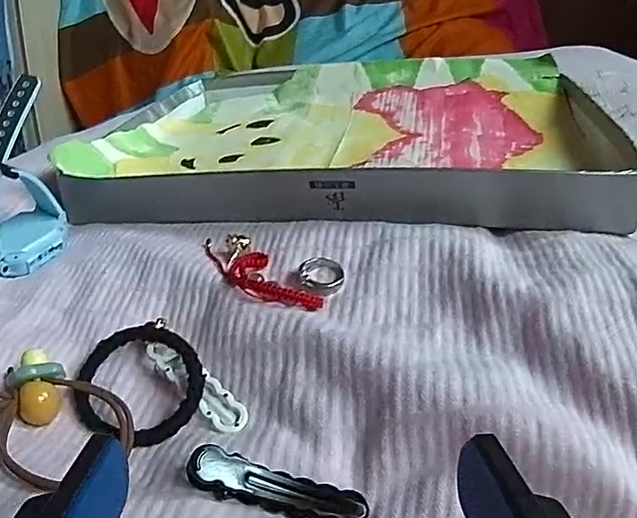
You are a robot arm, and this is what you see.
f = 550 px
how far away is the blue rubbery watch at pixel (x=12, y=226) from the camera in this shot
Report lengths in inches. Around 10.8 inches.
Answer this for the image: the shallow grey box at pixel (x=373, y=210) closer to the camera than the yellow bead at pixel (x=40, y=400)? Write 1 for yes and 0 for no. 0
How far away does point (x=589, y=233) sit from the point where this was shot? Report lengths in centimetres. Around 25.1 centimetres.
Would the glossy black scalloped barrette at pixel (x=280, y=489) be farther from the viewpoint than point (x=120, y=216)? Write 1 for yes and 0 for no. 0
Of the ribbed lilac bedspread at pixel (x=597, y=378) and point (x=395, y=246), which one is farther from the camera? Point (x=395, y=246).
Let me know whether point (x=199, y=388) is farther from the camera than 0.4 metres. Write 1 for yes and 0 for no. 0
